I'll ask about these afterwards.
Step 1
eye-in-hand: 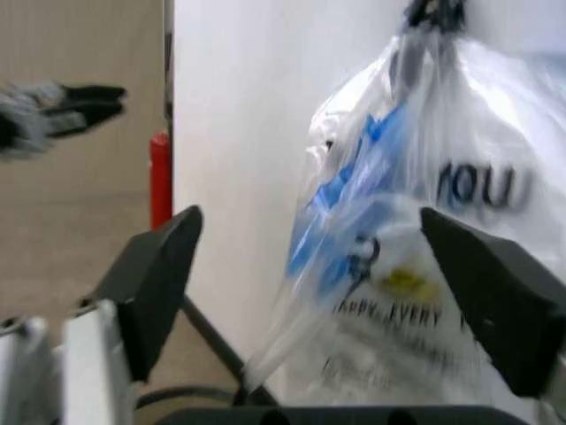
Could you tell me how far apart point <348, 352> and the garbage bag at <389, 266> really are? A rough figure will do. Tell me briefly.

Around 11 centimeters.

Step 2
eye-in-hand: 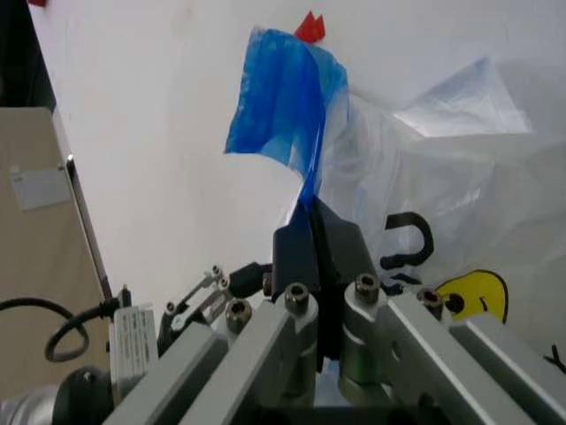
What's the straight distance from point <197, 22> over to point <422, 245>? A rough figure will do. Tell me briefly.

Estimated: 45 centimeters.

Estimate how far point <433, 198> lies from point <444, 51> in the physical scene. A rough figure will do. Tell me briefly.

Around 12 centimeters, point to point.

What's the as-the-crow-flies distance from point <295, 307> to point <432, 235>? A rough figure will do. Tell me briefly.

Straight line: 24 centimeters.

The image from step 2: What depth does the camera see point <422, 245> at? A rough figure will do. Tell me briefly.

It's 29 centimeters away.

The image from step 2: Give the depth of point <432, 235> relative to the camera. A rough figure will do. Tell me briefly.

28 centimeters.

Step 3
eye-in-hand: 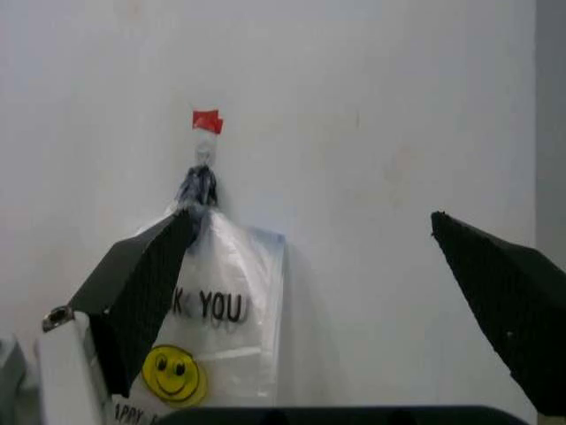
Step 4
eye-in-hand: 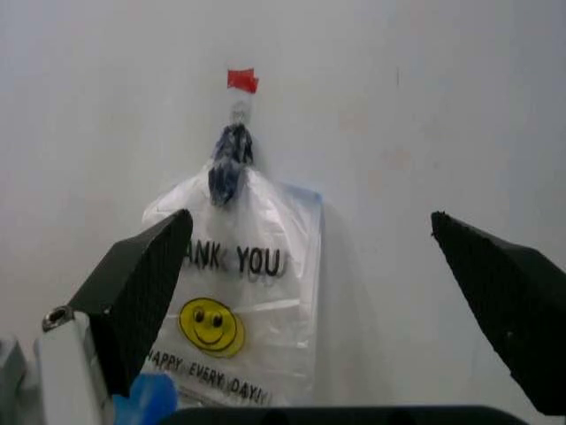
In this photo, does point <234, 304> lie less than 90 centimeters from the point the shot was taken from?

yes

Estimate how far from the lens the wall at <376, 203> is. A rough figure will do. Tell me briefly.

45 centimeters or so.

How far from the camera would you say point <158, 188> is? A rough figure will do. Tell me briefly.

The depth is 55 centimeters.

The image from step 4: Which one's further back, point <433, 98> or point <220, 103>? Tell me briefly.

Point <220, 103>.

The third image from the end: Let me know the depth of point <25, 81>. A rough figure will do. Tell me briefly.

Roughly 352 centimeters from the viewpoint.

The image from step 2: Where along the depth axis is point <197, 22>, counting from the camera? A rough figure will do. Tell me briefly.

About 50 centimeters.

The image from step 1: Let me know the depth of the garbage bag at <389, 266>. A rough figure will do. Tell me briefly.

I'd estimate 33 centimeters.

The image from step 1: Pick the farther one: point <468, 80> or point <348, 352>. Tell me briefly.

Point <348, 352>, by depth.

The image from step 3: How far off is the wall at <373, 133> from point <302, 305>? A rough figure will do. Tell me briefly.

It comes to 23 centimeters.

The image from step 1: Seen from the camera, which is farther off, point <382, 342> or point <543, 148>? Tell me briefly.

That's point <382, 342>.

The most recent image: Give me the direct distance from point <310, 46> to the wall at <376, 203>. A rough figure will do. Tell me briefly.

It's about 23 centimeters.

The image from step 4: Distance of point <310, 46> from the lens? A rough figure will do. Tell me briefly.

It's 48 centimeters away.

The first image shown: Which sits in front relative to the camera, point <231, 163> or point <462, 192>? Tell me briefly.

That's point <462, 192>.

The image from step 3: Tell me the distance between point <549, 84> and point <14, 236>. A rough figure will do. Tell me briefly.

About 97 centimeters.

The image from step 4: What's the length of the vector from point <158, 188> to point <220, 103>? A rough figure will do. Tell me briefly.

roughly 17 centimeters

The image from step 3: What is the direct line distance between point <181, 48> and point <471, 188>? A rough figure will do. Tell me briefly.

It comes to 52 centimeters.

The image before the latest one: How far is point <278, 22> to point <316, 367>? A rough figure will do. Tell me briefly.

My estimate is 44 centimeters.

